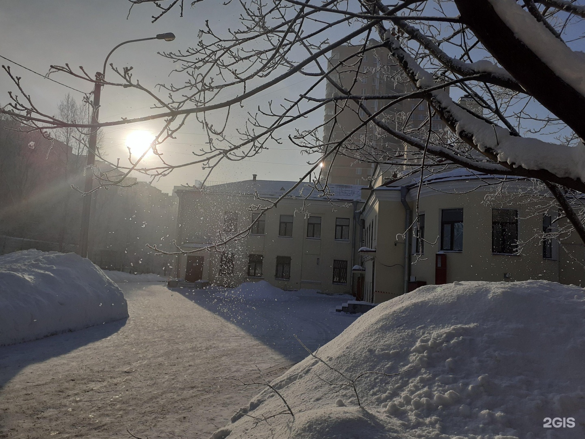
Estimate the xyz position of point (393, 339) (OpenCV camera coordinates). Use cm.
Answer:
(103, 122, 394)

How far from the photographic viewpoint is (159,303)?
53.3 feet

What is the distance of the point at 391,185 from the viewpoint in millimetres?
17047

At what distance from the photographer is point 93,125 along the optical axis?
7.83 ft

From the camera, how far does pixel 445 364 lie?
3369 millimetres

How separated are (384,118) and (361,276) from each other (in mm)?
17817

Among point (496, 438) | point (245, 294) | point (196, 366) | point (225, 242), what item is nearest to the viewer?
point (496, 438)

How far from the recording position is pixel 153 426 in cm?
411

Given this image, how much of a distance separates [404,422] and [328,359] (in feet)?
4.51

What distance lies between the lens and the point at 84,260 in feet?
36.4

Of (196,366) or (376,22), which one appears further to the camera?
(196,366)

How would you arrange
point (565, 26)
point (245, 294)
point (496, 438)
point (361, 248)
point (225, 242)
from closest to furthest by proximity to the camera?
point (496, 438) → point (225, 242) → point (565, 26) → point (361, 248) → point (245, 294)

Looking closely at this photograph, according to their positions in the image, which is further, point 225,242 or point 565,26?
point 565,26

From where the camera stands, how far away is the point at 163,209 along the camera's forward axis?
65125mm

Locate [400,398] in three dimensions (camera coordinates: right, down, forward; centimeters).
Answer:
(87, 144, 312)

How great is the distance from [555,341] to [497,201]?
11253 millimetres

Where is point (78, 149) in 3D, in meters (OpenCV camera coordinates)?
(-19.48, -6.34, 35.22)

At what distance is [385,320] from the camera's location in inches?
173

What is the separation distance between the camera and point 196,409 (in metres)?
4.68

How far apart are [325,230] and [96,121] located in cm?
2661

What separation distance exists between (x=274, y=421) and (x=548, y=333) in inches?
104

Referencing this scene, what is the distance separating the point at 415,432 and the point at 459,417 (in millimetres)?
373
